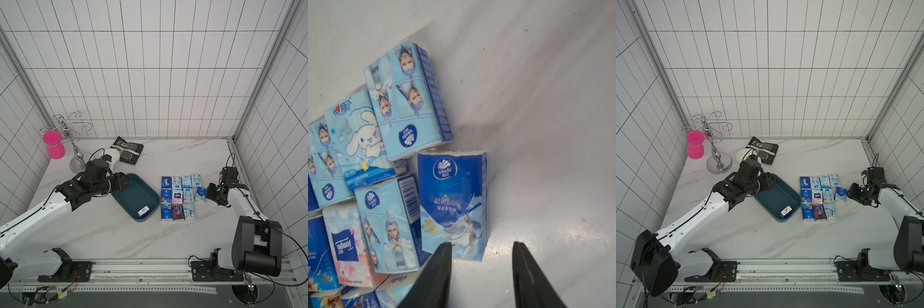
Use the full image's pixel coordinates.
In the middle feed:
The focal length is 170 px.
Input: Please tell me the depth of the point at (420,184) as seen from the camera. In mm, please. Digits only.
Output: 123
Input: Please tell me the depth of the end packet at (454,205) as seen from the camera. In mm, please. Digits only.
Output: 113
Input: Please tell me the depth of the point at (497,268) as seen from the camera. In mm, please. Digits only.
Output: 146
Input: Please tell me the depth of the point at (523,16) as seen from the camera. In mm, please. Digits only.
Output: 119
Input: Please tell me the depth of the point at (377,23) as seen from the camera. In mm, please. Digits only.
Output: 173
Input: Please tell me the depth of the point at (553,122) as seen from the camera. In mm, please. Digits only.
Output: 118
